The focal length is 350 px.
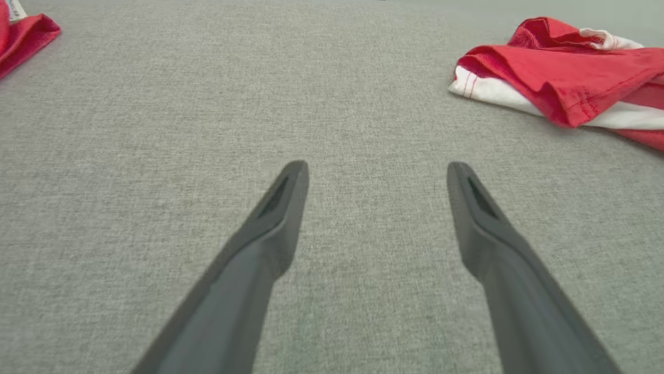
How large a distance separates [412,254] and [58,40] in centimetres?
27.9

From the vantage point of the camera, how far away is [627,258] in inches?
6.39

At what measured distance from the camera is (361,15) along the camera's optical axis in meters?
0.316

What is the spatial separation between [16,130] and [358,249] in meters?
0.188

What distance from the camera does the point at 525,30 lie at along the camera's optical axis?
0.865 feet

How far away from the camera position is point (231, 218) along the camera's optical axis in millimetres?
164

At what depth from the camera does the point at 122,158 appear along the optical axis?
0.592ft

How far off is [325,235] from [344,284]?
2.3 centimetres

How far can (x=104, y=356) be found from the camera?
5.14 inches

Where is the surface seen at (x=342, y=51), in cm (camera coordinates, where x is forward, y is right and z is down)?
(25.9, 0.8, -10.4)

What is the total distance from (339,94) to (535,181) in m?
0.130

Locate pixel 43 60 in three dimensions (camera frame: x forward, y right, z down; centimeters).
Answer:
(22.9, -18.6, -8.2)

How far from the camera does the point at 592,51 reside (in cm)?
22.8

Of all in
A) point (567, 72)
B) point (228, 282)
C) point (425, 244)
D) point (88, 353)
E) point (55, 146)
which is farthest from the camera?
point (567, 72)

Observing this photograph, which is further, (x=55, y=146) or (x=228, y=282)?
(x=55, y=146)

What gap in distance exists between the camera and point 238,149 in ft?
0.618

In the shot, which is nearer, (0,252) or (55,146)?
(0,252)

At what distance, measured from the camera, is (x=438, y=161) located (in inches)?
7.54

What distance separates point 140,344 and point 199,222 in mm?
50

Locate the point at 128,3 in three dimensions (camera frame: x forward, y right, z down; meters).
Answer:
(0.296, -0.175, -0.157)

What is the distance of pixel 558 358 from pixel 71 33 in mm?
333

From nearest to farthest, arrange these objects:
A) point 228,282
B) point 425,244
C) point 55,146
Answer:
1. point 228,282
2. point 425,244
3. point 55,146
